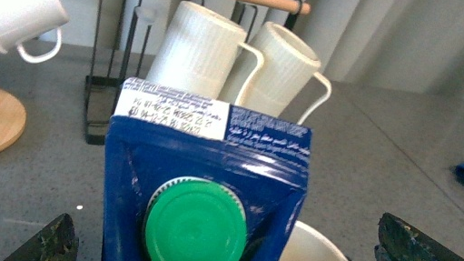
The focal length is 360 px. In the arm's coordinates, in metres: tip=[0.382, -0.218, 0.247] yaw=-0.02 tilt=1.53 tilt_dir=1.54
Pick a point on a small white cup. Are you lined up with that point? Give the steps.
Small white cup: at (197, 55)
Spot straight below the gripper: (209, 242)
Error right in the picture: about 0.013 m (as if seen from straight overhead; perspective puts the point's pixel left of the landing spot)
Error up in the picture: about 0.269 m
Picture right, in the arm's axes = (cos(yaw), sin(yaw)) = (cos(-0.02), sin(-0.02)) = (1.000, -0.020)
Picture up, in the arm's axes = (-sin(yaw), cos(yaw)) = (0.020, 1.000)
Move = error right * picture right + error up * picture up = 0.013 * (1.000, -0.020) + 0.269 * (0.020, 1.000) = (0.018, 0.269) m
Target = tip + move = (0.382, -0.218) + (0.018, 0.269) = (0.400, 0.051) m
Length of the move = sqrt(0.018^2 + 0.269^2) = 0.270 m
Lined up (within 0.02 m)? 0.270 >= 0.02, so no
